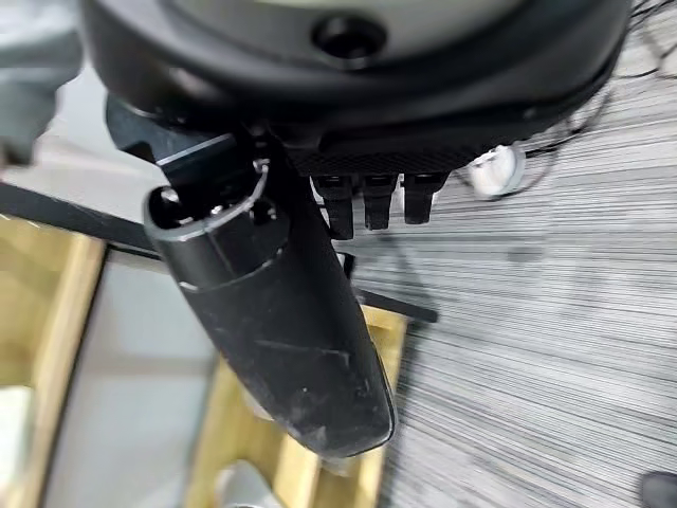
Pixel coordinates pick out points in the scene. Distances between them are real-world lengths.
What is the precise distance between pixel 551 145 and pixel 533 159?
0.122 feet

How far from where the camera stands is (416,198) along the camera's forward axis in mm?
129

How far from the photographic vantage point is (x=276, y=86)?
0.157ft

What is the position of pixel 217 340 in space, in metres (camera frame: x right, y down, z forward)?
(-0.026, 0.017, 0.069)

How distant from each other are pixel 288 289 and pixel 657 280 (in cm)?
67.2

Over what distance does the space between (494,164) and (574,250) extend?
0.234 m

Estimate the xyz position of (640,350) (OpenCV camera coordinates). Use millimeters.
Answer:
(475, 138, 497)

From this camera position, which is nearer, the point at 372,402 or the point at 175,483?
the point at 372,402

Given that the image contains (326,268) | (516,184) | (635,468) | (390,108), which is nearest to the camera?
(390,108)

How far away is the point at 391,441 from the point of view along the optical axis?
750 millimetres

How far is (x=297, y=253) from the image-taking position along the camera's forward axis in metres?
0.067

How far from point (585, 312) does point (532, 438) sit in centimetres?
24.1

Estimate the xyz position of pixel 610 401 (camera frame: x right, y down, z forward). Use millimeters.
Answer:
(437, 222, 507)

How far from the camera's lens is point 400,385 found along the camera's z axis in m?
0.764

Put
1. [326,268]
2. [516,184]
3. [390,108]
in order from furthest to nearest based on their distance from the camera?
[516,184] > [326,268] > [390,108]

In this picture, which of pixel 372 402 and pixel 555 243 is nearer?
pixel 372 402

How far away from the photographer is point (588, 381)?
532 mm

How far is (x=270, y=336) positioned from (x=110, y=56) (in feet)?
0.182

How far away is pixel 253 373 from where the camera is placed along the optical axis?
7.5 centimetres

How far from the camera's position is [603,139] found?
0.578 m

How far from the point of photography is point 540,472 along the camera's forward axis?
0.550m

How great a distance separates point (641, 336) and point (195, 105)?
0.687m
